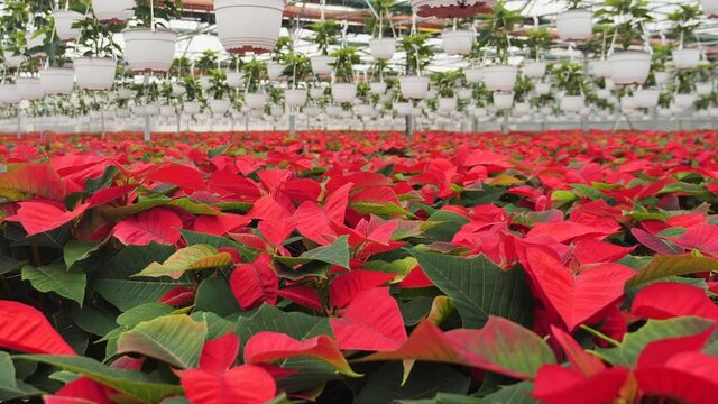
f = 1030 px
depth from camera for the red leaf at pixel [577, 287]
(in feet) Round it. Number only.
3
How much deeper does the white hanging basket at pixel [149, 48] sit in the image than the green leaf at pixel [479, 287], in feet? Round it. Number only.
13
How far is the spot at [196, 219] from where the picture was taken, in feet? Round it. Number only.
4
